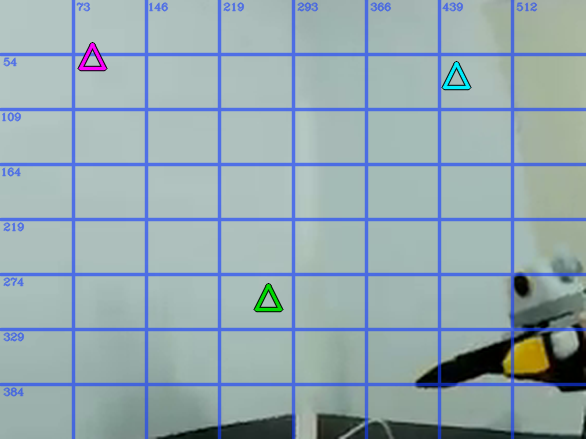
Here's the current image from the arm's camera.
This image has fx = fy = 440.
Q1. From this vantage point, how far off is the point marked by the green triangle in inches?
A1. 34.2 inches

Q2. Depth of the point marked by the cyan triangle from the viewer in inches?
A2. 33.0 inches

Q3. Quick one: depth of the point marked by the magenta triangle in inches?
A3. 26.1 inches

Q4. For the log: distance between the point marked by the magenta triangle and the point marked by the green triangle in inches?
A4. 22.4 inches

